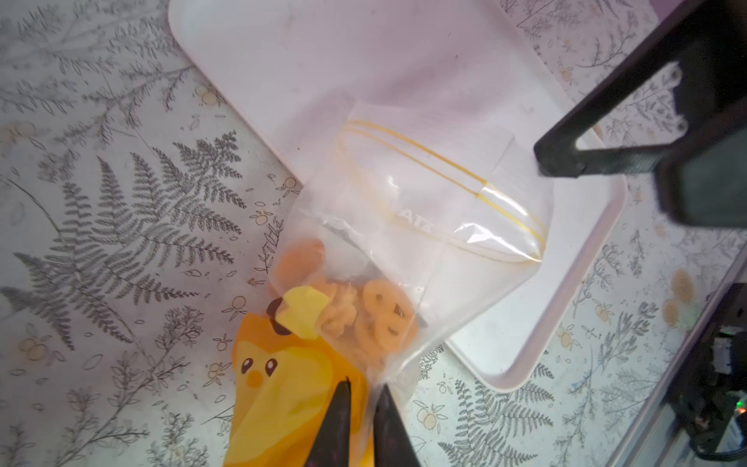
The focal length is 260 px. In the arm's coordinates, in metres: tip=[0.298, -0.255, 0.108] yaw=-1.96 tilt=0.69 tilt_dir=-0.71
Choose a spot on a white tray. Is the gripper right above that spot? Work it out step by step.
White tray: at (286, 55)
Going straight down, the gripper lands at: (364, 390)
Gap right in the image ≈ -0.040 m
Gap up in the image ≈ 0.205 m
Image right, in the arm's axes = (cos(yaw), sin(yaw)) = (cos(-1.96), sin(-1.96)) = (-0.379, -0.925)
Image up, in the arm's axes = (-sin(yaw), cos(yaw)) = (0.925, -0.379)
Move = gap right · image right + gap up · image up = -0.040 · (-0.379, -0.925) + 0.205 · (0.925, -0.379) = (0.205, -0.041) m
Goal = tip + move = (0.298, -0.255) + (0.205, -0.041) = (0.503, -0.296) m
Distance to move = √(0.205² + (-0.041)²) = 0.209 m
Lined up (within 0.02 m)? 0.209 ≥ 0.02, so no
